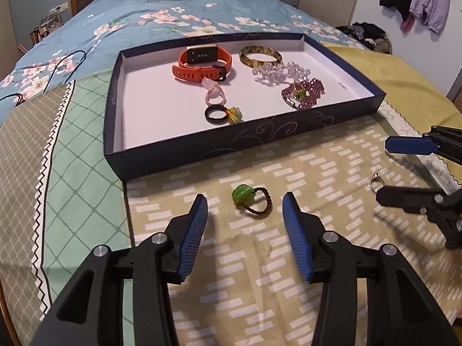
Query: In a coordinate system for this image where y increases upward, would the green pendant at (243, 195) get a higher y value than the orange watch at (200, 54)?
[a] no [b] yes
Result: [a] no
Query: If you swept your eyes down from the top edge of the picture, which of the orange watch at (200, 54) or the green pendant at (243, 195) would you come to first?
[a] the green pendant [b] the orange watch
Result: [b] the orange watch
